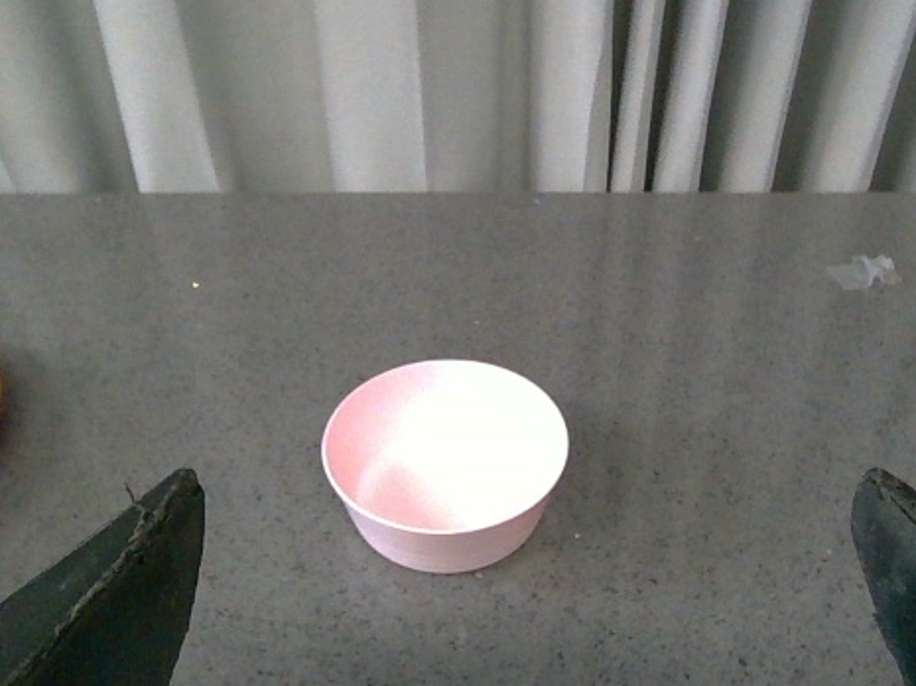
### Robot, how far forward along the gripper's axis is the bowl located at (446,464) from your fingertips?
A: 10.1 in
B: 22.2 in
A

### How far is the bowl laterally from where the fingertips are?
Left 0.7 in.

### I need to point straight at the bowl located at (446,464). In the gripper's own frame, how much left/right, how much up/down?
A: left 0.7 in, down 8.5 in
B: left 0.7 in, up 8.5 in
A

